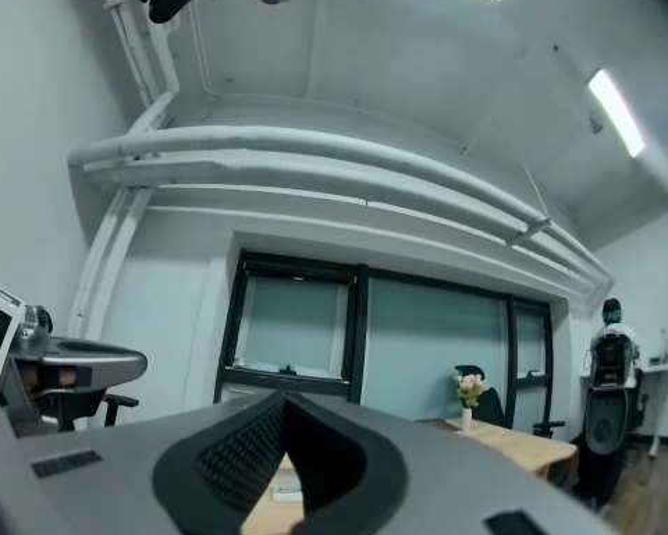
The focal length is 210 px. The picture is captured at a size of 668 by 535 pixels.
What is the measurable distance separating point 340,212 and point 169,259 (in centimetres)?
109.9

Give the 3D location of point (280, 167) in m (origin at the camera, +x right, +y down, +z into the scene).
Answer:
(-0.258, -0.513, 1.007)

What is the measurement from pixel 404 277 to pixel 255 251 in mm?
1155

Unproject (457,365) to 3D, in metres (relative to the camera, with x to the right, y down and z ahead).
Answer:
(1.045, 0.772, 1.543)

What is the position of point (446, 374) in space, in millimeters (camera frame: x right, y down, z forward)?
(928, 819, 1498)

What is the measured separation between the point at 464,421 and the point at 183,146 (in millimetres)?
1921

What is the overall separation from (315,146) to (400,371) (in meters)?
1.51

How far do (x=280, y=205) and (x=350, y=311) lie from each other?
2.813 ft

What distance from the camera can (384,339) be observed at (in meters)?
1.49

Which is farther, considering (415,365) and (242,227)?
(415,365)

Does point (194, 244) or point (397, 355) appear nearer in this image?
point (194, 244)

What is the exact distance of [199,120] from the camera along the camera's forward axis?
1.36 metres

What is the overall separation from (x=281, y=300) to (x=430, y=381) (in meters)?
1.30

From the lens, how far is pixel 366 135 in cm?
163.8

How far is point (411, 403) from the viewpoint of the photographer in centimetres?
135.6

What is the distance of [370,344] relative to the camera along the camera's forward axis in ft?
4.76

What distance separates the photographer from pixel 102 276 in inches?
27.57

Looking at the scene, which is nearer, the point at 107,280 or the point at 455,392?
the point at 107,280

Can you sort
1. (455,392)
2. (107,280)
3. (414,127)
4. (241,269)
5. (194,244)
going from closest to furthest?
(107,280) < (194,244) < (241,269) < (455,392) < (414,127)

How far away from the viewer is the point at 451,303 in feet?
5.70

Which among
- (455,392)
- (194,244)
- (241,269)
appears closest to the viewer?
(194,244)

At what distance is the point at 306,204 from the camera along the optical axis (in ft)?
4.18

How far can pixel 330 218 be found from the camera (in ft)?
4.52
